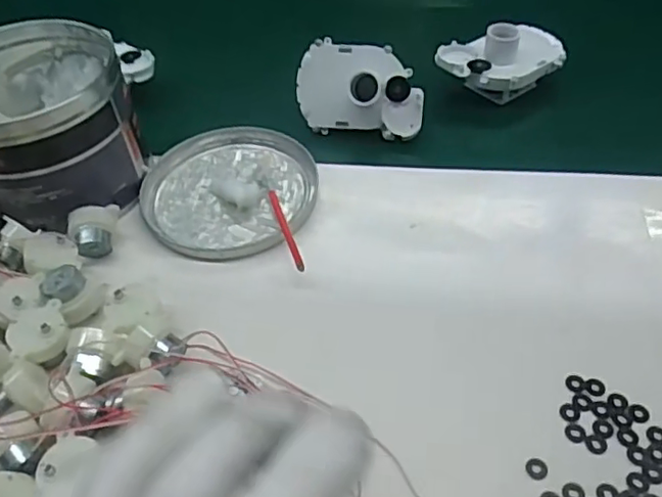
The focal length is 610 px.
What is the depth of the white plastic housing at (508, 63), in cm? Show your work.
Endpoints: (455, 76), (554, 35)
True size ≈ 9.1 cm
Apparent size = √((554 - 455)² + (76 - 35)²) = 107 px
Distance from the camera = focal length × true size / apparent size = 610 × 9.1 / 107 = 51.9 cm
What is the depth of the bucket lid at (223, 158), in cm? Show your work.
Endpoints: (138, 196), (317, 195)
True size ≈ 13.5 cm
Apparent size = √((317 - 138)² + (196 - 195)²) = 179 px
Distance from the camera = focal length × true size / apparent size = 610 × 13.5 / 179 = 46.0 cm
